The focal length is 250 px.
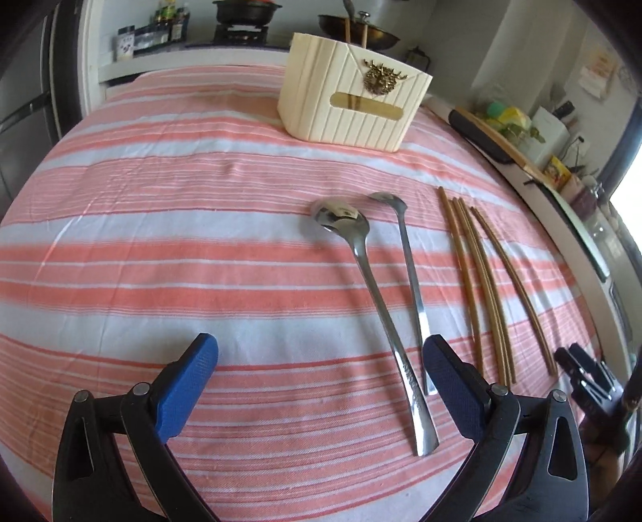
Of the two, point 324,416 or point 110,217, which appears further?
point 110,217

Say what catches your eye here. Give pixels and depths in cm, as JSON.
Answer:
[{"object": "brass ornament", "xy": [381, 80], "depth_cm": 20.8}, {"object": "salmon-and-white striped tablecloth", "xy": [161, 241], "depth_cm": 13.9}, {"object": "large polished steel spoon", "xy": [373, 289], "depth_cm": 15.8}, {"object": "smaller steel spoon", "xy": [409, 261], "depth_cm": 18.3}]

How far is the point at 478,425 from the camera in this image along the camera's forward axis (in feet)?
0.177

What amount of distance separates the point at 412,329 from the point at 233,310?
0.363 ft

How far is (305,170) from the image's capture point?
22.2 cm

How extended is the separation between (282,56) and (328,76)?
450 millimetres

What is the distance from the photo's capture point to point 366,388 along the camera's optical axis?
12.1 cm

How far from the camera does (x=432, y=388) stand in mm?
127

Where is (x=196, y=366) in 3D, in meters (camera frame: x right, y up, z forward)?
(-0.049, -0.040, 0.085)

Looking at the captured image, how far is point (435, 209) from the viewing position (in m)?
0.246

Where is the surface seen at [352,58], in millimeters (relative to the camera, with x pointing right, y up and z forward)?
(34, 209, 183)

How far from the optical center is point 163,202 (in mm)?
158

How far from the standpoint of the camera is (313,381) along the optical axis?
0.384 ft

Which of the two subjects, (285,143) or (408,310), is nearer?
(408,310)

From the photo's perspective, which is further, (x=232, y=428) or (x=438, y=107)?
(x=438, y=107)

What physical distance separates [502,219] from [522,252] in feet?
0.222

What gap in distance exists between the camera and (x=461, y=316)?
0.546 ft

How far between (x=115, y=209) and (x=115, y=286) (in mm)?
72
